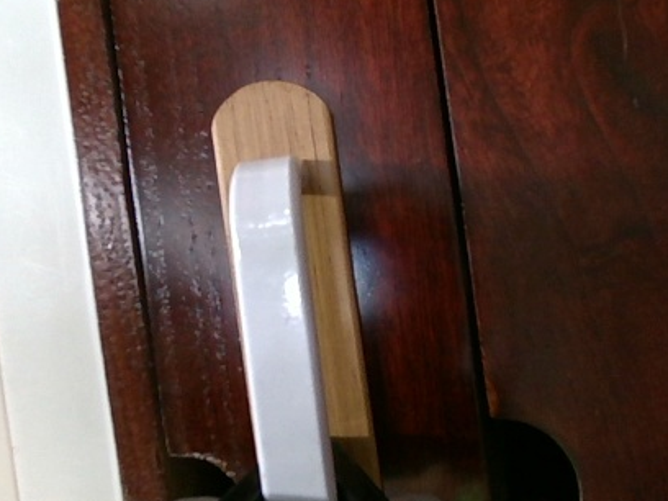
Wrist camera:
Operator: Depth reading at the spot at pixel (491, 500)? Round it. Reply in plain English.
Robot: The spot at pixel (491, 500) has a depth from the camera of 16 centimeters.
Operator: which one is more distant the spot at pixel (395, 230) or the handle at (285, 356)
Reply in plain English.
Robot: Of the spot at pixel (395, 230) and the handle at (285, 356), the one with the larger depth is the spot at pixel (395, 230).
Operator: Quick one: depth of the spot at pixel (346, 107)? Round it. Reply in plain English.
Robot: The range from the camera to the spot at pixel (346, 107) is 15 centimeters.
